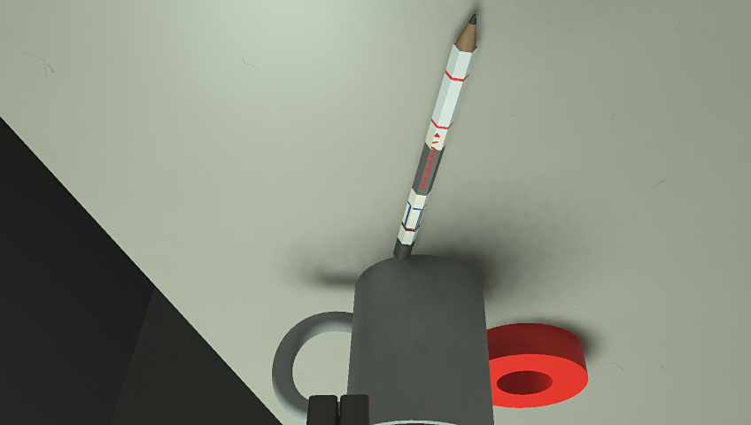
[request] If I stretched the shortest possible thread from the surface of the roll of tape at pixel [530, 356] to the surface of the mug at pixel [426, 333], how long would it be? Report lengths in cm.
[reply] 2.1 centimetres
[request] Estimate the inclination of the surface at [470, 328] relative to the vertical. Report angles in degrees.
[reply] 0 deg
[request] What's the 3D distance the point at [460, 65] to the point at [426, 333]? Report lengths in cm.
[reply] 12.2 centimetres
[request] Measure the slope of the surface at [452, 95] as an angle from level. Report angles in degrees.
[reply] 1 deg
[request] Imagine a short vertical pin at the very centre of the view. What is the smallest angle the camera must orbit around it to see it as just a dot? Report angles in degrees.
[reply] 50 deg
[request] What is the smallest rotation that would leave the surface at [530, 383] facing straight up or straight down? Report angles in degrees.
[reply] 90 deg
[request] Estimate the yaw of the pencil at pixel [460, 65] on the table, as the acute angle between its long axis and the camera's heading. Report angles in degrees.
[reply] 6 deg
